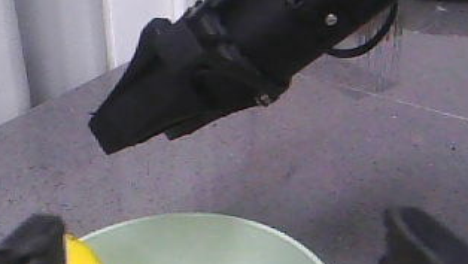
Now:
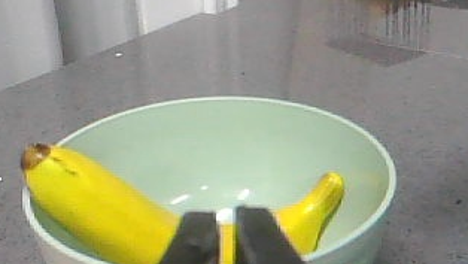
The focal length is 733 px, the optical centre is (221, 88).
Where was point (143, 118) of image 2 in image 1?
[115, 234]
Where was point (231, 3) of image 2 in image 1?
hidden
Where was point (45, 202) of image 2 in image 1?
out of view
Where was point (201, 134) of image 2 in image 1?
[173, 247]
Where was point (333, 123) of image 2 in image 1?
[306, 253]
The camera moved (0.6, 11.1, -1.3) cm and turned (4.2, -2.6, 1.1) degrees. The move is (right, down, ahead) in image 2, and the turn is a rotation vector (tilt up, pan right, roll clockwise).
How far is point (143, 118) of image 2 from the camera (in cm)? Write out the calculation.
Match in image 1: (115, 234)
Lens distortion: small
Without the rotation = (115, 234) rotated by (-4.2, 2.6, -1.1) degrees = (151, 292)
Disparity in y = 292 − 118 = 174 px
Pixels from centre = 292 − 88 = 204 px
Depth = (focal length × move down − pixels from centre × move ahead) / disparity = (733 × 11.1 − 204 × (-1.3)) / 174 = (8136.3 − (-265.2)) / 174 = 8401.5 / 174 = 48.3 cm
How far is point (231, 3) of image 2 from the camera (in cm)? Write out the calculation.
Match in image 1: hidden, so can't triangulate
Depth by eye ≈ 102.7 cm
